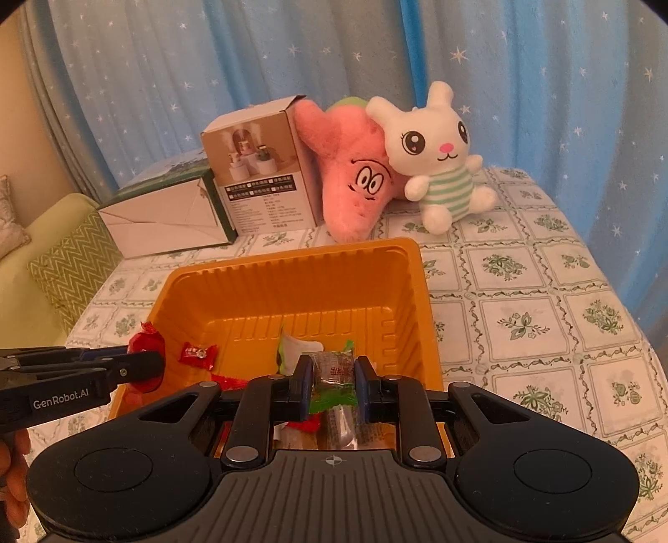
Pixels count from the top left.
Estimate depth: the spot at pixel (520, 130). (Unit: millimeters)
Approx. 463 mm
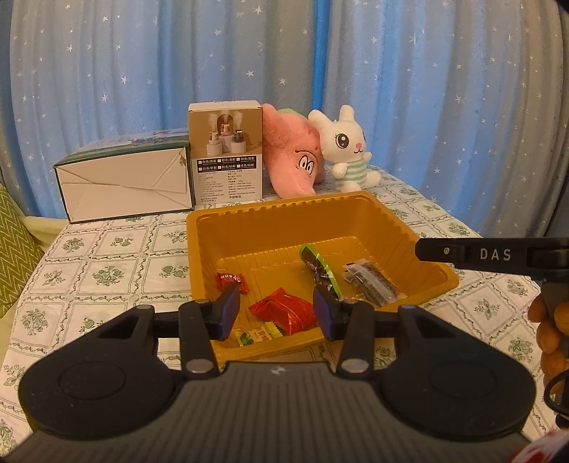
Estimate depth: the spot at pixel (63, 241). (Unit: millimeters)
Approx. 364 mm
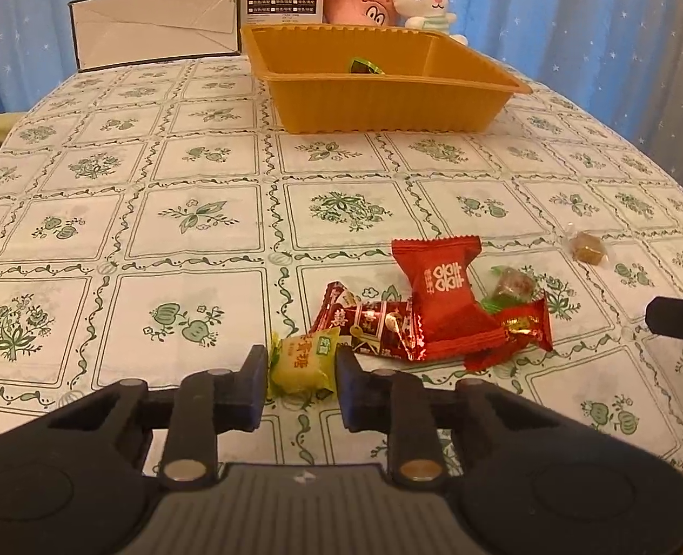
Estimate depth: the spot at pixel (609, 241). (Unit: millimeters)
Approx. 270 mm
